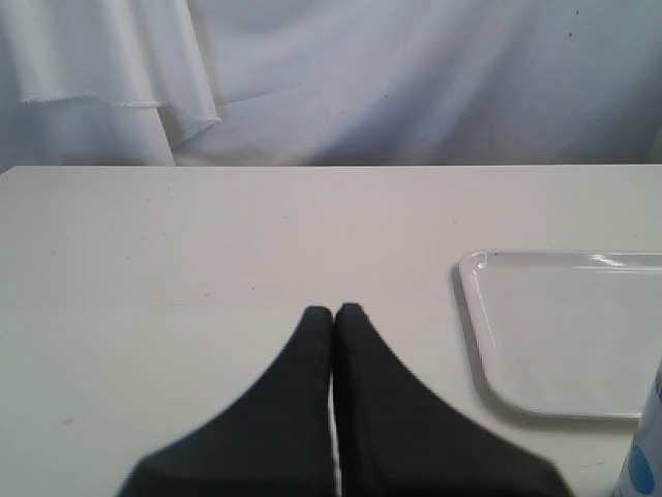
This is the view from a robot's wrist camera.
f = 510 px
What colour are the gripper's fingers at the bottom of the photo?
The gripper's fingers are black.
Would you say the point at <362, 280> or the point at <529, 353> is farther from the camera?
the point at <362, 280>
What's the depth of the point at <370, 293> in this frame in metres? Roughly is fine.
0.45 meters
Depth estimate for the can at <649, 456>, please. Answer in metres. Roughly is fine.
0.24 meters
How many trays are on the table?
There is one tray on the table.
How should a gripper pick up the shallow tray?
Grip the rim and keep it level.
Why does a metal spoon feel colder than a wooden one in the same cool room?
Metal conducts heat away from your hand faster than wood does.
